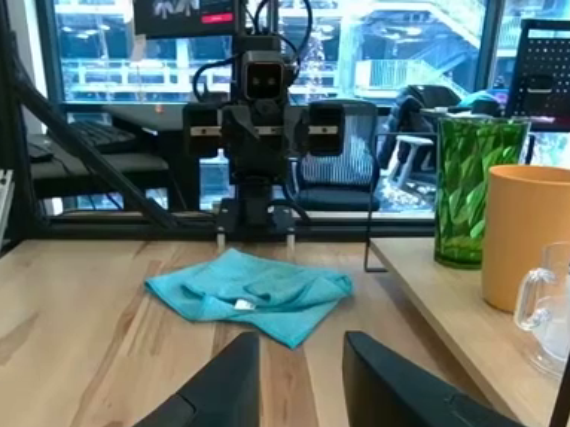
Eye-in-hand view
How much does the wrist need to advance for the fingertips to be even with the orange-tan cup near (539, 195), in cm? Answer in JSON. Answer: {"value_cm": 29.1}
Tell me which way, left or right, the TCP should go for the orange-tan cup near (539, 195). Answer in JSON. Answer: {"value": "right"}
